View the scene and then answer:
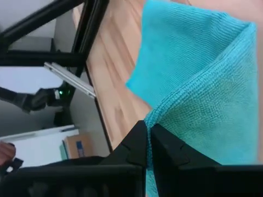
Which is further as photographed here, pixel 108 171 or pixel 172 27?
pixel 172 27

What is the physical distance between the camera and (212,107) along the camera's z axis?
11.6 cm

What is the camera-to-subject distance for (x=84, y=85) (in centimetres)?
46.8

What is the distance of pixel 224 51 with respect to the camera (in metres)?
0.121

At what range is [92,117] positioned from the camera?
8.672 ft

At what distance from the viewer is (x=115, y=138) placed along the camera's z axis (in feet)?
1.301

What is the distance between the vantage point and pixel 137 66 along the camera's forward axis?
287 mm

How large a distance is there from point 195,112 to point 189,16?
0.409ft

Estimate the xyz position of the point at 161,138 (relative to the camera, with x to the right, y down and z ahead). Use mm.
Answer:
(14, 18, 81)

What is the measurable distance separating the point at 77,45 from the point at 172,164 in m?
0.492

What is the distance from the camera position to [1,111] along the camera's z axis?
9.928 ft

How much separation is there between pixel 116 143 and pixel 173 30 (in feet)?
0.893

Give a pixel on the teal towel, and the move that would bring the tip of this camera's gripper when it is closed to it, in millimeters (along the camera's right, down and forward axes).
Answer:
[163, 118], offset (6, -6, -6)

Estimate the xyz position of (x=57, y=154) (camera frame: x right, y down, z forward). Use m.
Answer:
(-1.220, 0.931, 2.974)

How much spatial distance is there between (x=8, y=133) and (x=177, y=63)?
12.642ft

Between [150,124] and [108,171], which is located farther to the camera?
[150,124]

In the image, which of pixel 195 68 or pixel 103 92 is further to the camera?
pixel 103 92

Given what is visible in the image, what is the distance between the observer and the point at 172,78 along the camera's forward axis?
9.13 inches
